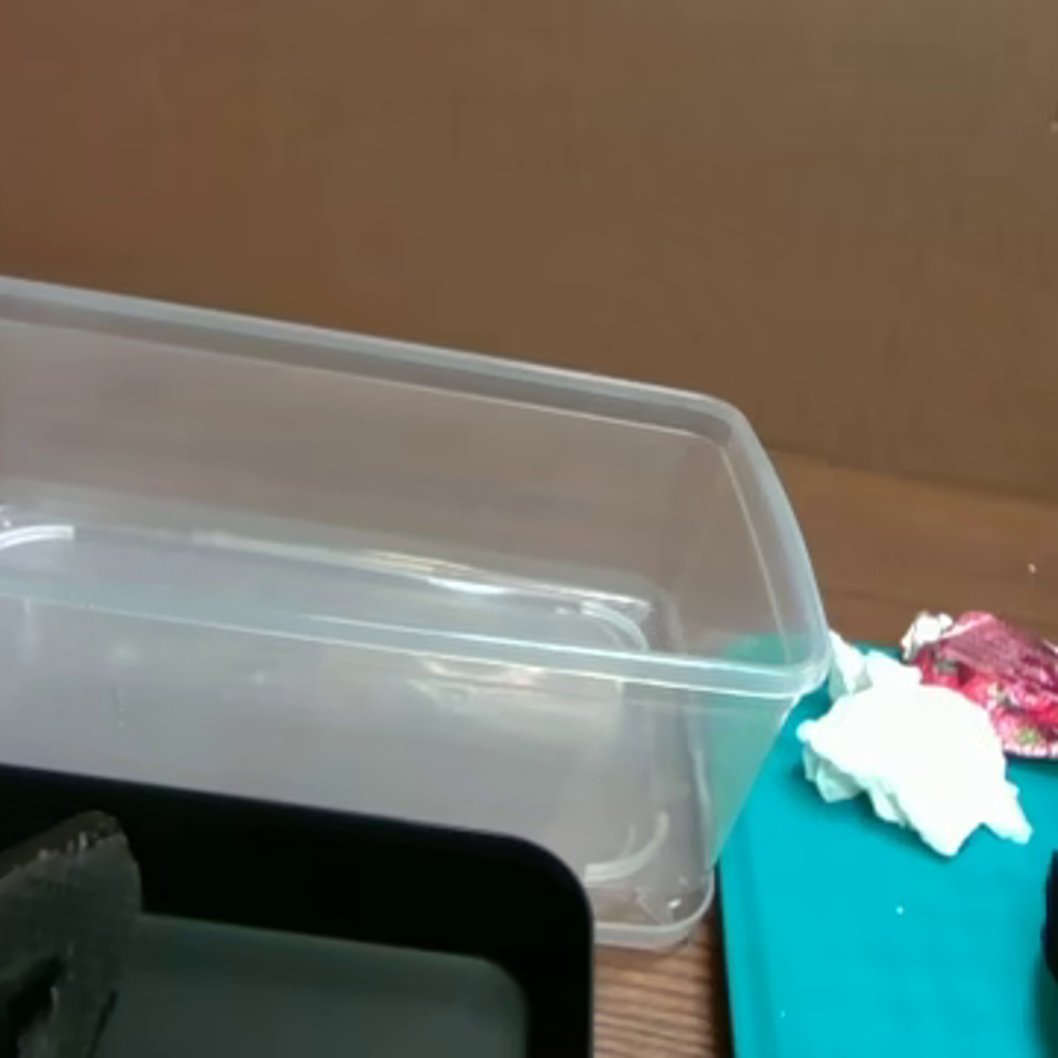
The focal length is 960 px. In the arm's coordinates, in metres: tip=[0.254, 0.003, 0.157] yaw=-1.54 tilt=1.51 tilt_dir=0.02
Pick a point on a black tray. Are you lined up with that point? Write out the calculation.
Black tray: at (392, 927)
Spot straight below the gripper: below the image
Gap right in the image ≈ -0.025 m
Gap up in the image ≈ 0.109 m
Image right, in the arm's axes = (cos(yaw), sin(yaw)) = (cos(-1.54), sin(-1.54)) = (0.031, -1.000)
Image up, in the arm's axes = (-sin(yaw), cos(yaw)) = (1.000, 0.031)
Move = gap right · image right + gap up · image up = -0.025 · (0.031, -1.000) + 0.109 · (1.000, 0.031) = (0.108, 0.028) m
Goal = tip + move = (0.254, 0.003) + (0.108, 0.028) = (0.362, 0.031) m
Distance to move = √(0.108² + 0.028²) = 0.112 m
Lined up (within 0.02 m)? 0.112 ≥ 0.02, so no
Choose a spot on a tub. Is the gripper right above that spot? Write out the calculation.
Tub: at (245, 559)
Spot straight below the gripper: below the image
Gap right in the image ≈ -0.119 m
Gap up in the image ≈ 0.281 m
Image right, in the arm's axes = (cos(yaw), sin(yaw)) = (cos(-1.54), sin(-1.54)) = (0.031, -1.000)
Image up, in the arm's axes = (-sin(yaw), cos(yaw)) = (1.000, 0.031)
Move = gap right · image right + gap up · image up = -0.119 · (0.031, -1.000) + 0.281 · (1.000, 0.031) = (0.277, 0.128) m
Goal = tip + move = (0.254, 0.003) + (0.277, 0.128) = (0.531, 0.131) m
Distance to move = √(0.277² + 0.128²) = 0.305 m
Lined up (within 0.02 m)? 0.305 ≥ 0.02, so no
